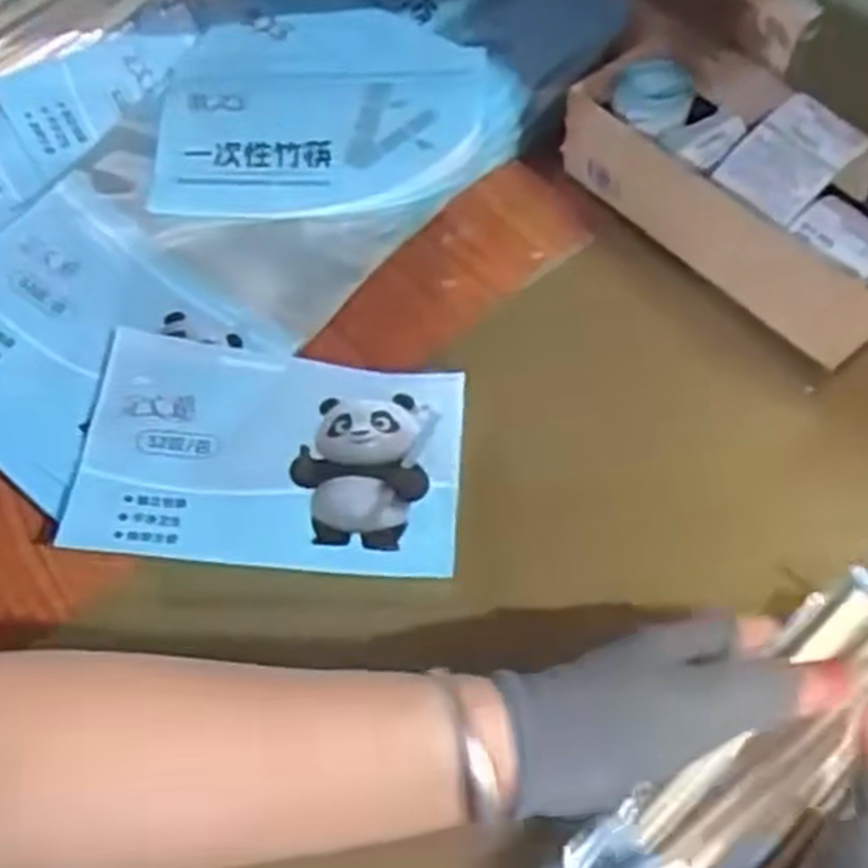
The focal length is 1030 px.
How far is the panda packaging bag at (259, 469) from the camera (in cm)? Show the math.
Endpoints: (84, 438), (461, 482)
Actual size ≈ 19.7 cm
Apparent size = sqrt((461 - 84)^2 + (482 - 438)^2) = 380 px
Depth = focal length * actual size / apparent size = 1030 * 19.7 / 380 = 53.4 cm
